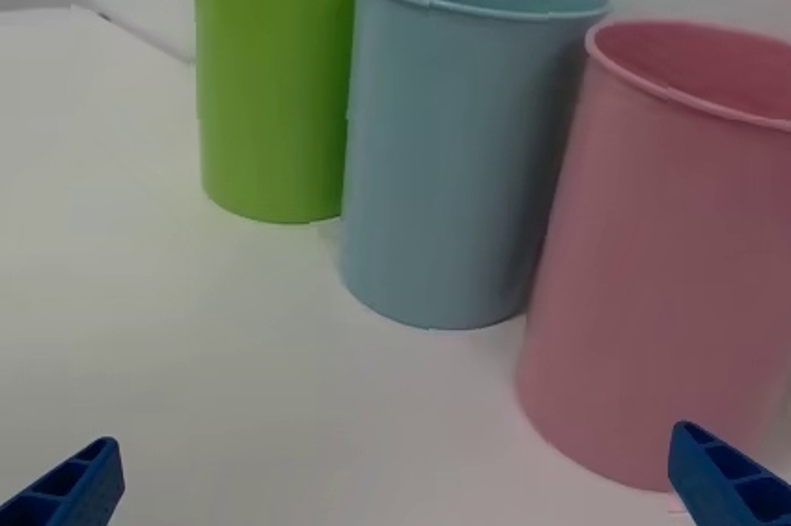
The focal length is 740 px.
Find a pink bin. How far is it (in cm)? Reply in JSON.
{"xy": [700, 258], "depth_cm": 33.4}
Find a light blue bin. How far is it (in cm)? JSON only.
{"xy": [457, 166], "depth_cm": 44.7}
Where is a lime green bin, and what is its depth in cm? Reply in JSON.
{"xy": [278, 73], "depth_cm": 54.1}
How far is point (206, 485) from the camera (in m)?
0.38
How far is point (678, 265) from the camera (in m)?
0.34
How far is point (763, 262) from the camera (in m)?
0.33
